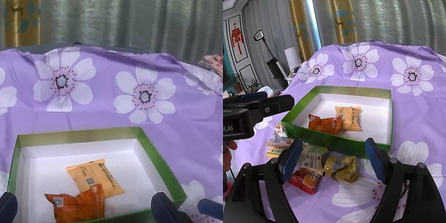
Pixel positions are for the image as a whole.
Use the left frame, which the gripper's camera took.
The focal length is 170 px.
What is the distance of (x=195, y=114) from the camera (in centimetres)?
60.4

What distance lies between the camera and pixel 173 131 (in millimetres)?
511

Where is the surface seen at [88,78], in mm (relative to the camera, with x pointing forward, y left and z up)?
(577, 75, 114)

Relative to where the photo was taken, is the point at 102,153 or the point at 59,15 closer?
the point at 102,153

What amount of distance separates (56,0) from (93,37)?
30.9cm

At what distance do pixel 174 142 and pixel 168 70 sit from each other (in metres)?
0.295

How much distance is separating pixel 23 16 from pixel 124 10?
57.2 centimetres

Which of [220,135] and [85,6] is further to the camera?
[85,6]

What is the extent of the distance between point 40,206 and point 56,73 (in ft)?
1.388

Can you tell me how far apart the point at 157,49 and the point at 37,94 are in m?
0.845

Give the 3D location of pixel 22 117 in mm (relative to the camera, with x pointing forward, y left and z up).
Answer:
(474, 271, -11)

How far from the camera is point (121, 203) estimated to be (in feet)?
0.914

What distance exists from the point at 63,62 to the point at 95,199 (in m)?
0.460

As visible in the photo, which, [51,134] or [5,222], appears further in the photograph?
[51,134]

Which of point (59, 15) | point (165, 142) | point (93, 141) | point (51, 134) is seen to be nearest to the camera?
point (51, 134)

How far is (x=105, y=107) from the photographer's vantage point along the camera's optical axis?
597 mm

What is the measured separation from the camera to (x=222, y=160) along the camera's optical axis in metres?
0.426

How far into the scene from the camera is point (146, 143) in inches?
14.13

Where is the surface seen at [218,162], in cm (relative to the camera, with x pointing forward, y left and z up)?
(41.6, -32.0, -12.9)

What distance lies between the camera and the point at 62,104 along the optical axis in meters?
0.574

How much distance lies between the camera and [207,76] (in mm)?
635

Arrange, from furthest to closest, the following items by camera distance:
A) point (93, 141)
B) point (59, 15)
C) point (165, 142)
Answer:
point (59, 15) > point (165, 142) > point (93, 141)

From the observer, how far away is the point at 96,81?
58.5 centimetres
